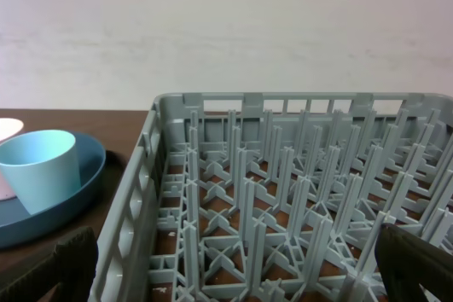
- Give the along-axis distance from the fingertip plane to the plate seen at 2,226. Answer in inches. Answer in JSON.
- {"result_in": 4.9}
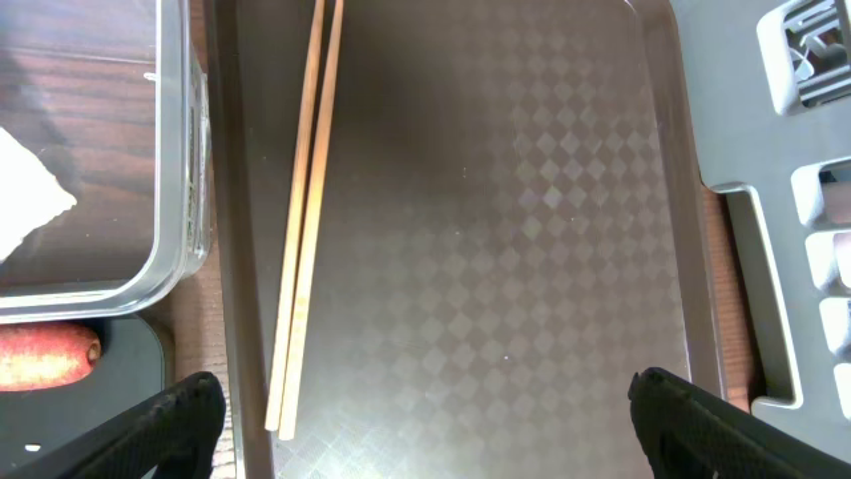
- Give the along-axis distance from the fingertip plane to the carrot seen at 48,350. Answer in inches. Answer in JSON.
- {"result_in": 2.7}
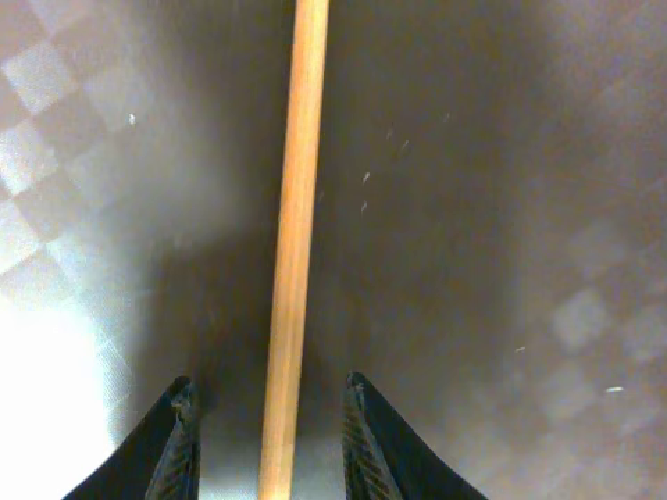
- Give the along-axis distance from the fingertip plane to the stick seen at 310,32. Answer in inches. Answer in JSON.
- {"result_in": 1.4}
